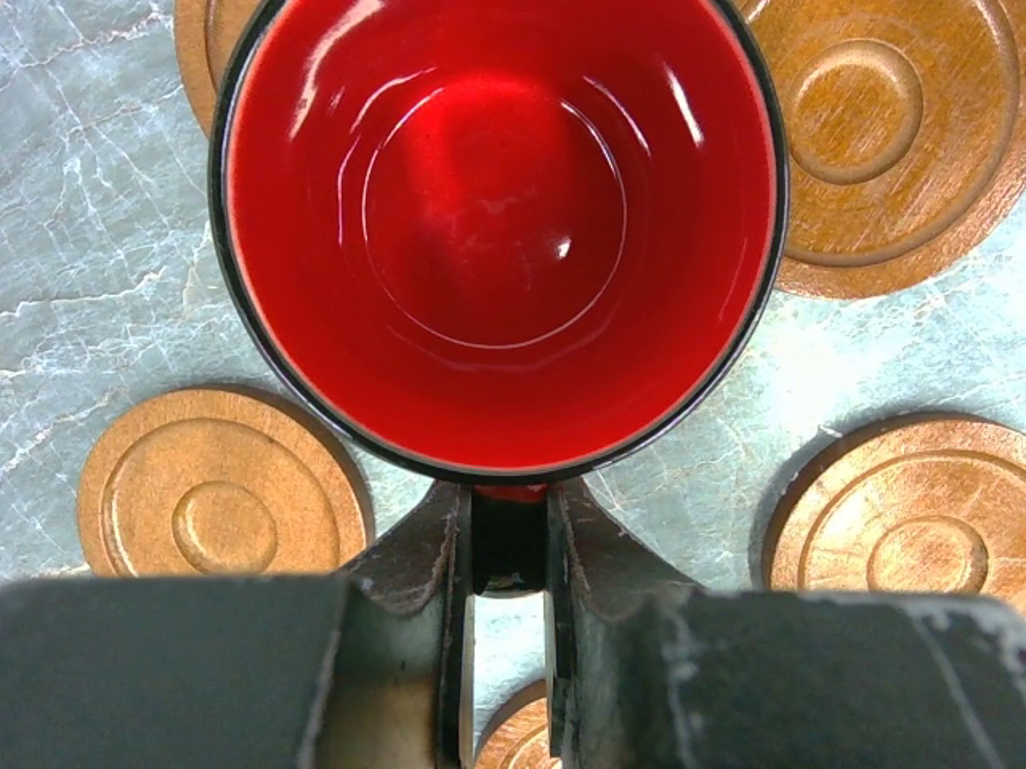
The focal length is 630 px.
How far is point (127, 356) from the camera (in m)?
0.226
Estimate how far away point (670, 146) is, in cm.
12.1
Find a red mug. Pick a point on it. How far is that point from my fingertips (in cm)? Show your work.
Where the fingertips would meet: pixel (514, 469), depth ≈ 14.9 cm
Red mug: pixel (500, 215), depth ≈ 14.1 cm
Ahead = object depth - fingertip depth = 14.1 - 14.9 = -0.8 cm
Right of the fingertips ≈ -0.3 cm
Down from the fingertips ≈ -5.8 cm
Straight-line distance = √(ahead² + right² + down²) = √((-0.8)² + (-0.3)² + (-5.8)²) = 5.9 cm
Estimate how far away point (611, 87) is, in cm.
12.3
